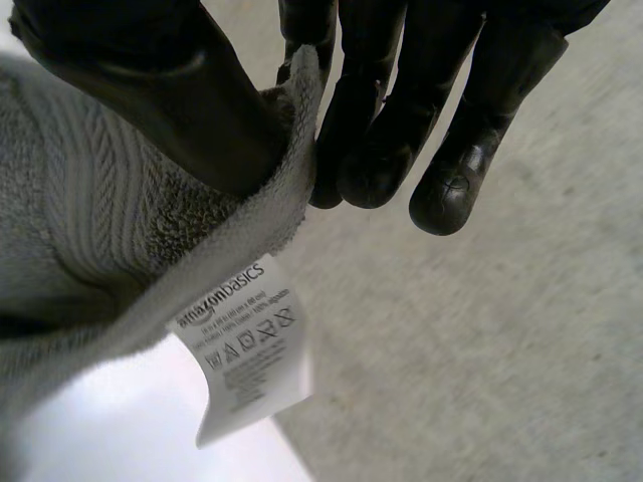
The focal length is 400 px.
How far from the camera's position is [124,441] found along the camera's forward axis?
15.45 inches

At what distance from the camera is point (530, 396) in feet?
1.902

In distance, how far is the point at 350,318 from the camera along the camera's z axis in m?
0.651

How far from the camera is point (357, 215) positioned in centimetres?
66.2

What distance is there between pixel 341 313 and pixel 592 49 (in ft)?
1.826

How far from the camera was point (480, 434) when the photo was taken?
591 millimetres

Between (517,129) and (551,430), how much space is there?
45.2 cm

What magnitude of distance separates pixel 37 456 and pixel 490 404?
564 mm

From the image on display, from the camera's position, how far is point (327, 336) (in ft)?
2.156

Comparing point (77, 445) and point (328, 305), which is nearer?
point (77, 445)

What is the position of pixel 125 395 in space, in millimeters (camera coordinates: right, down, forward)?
(-210, 171, 427)

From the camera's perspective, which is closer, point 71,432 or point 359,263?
point 71,432

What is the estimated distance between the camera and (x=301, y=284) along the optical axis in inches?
26.53

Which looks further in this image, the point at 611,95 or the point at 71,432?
the point at 611,95

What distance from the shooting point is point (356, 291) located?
65.2cm

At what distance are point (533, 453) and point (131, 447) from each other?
1.786 ft

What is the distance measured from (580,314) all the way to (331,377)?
38.7 centimetres

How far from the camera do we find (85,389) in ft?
1.288

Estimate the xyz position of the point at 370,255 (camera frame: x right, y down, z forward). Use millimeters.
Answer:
(86, 29, 652)

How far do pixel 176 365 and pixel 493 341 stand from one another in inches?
18.29

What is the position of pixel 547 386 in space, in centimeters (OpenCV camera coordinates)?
(33.6, 21.8, 57.6)
